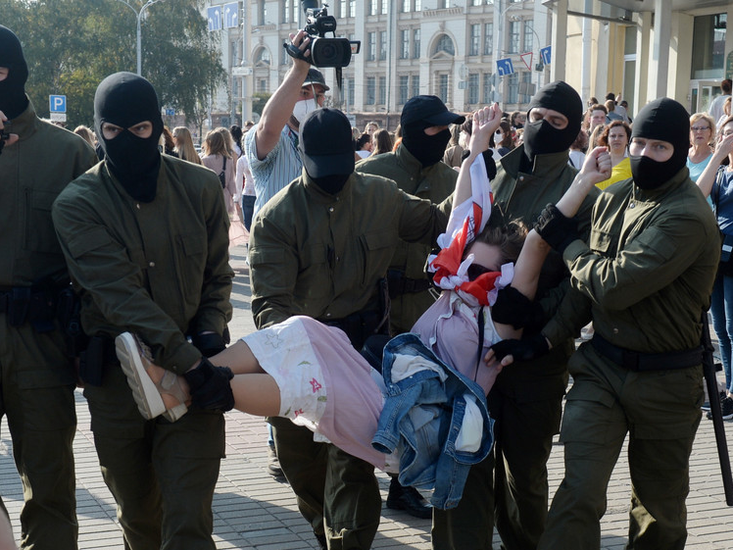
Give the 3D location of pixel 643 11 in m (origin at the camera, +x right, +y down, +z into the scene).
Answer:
(8.14, -7.75, 27.87)

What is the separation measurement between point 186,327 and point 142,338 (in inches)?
14.2

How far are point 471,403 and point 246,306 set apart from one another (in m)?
8.38

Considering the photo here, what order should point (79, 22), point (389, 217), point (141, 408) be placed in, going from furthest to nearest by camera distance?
point (79, 22), point (389, 217), point (141, 408)

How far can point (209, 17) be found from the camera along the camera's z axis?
156ft

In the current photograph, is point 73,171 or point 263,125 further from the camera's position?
point 263,125

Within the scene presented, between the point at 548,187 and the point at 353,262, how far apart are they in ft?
3.25

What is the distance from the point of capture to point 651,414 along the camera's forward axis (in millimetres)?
3980

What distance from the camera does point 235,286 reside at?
44.1 feet

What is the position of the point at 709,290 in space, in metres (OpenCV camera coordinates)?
(1.47, 0.07, 4.05)

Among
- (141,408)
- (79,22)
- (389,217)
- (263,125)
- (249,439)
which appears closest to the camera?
(141,408)

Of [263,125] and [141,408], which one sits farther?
[263,125]

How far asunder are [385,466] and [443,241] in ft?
3.50

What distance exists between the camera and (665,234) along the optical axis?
3.82m

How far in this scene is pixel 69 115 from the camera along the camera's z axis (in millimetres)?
48746

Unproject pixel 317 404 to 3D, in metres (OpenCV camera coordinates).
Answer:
(-0.19, 0.52, 3.79)

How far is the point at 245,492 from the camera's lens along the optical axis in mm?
5575

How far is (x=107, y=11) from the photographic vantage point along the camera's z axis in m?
54.2

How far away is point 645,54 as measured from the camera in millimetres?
28745

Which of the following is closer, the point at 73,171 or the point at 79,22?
the point at 73,171

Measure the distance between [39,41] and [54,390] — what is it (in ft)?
171

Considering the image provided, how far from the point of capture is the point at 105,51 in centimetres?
5330

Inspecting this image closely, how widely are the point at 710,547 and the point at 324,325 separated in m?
2.40
